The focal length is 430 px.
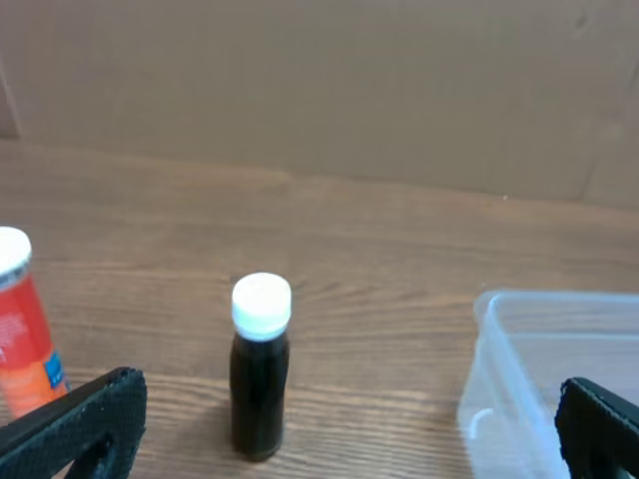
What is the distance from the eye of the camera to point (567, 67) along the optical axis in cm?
52.3

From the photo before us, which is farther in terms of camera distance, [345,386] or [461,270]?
[461,270]

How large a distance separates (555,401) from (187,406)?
0.26 metres

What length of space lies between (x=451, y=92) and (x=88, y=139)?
1.623 feet

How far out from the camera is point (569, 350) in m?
0.28

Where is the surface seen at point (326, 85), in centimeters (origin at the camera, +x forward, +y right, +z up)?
(55.5, 1.0, 19.7)

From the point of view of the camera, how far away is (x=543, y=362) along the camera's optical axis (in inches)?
11.22

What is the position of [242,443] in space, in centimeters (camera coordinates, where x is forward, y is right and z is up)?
(25.4, -4.4, -11.9)

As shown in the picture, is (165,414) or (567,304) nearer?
(567,304)

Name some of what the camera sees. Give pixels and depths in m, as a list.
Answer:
- brown cardboard wall (349, 93): 0.558 m

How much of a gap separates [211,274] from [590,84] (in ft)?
1.71

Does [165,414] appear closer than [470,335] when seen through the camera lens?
Yes

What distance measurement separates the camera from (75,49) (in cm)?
55.2

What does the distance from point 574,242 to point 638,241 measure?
0.332 ft

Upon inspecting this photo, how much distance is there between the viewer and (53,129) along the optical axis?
0.61 metres

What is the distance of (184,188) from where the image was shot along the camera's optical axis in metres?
0.55

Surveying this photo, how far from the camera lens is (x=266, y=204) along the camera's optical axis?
530mm

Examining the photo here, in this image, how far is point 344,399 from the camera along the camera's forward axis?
300 mm
